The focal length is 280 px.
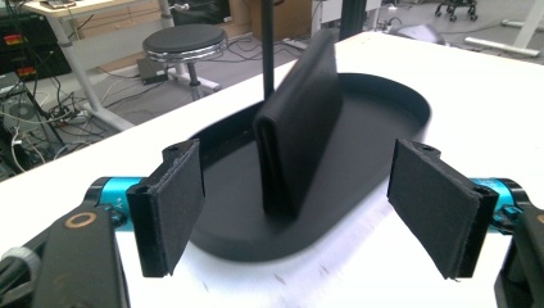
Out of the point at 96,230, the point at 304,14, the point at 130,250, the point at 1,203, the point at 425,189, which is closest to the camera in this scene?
the point at 96,230

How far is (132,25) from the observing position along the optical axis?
1552 millimetres

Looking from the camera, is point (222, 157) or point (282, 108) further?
point (222, 157)

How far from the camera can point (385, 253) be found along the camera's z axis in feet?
0.663

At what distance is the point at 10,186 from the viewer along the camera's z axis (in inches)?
11.13

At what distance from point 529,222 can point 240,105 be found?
14.64 inches

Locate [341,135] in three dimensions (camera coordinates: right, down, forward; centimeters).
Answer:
(7.9, -2.1, 31.6)

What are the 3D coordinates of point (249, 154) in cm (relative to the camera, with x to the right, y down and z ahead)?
(-2.4, 0.1, 29.6)

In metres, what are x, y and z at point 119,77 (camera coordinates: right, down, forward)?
(-1.130, -0.567, 2.054)

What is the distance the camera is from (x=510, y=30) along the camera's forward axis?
237.2 cm

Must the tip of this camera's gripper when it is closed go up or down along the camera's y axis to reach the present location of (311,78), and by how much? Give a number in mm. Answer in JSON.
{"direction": "up", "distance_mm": 71}

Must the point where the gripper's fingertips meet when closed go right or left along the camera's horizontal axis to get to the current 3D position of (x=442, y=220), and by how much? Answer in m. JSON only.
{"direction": "right", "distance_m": 0.038}

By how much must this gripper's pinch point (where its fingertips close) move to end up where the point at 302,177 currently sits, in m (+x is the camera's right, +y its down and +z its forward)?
(0.015, 0.012, 0.119)

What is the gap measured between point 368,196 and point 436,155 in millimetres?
160

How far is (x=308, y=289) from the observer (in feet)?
0.607

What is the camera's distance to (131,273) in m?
0.199

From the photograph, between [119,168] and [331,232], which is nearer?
[331,232]

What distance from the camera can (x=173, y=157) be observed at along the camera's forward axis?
89 millimetres

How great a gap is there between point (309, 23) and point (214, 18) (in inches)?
34.33

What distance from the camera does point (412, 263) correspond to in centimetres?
19.5

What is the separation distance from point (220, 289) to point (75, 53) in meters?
1.620

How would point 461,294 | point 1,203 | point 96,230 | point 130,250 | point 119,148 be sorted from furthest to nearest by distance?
point 119,148, point 1,203, point 130,250, point 461,294, point 96,230

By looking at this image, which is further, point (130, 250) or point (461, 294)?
point (130, 250)

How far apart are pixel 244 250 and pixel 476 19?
11.301 ft

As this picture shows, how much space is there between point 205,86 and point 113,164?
4.858 feet

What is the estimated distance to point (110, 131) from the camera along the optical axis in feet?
4.849

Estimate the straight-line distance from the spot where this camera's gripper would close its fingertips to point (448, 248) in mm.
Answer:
57
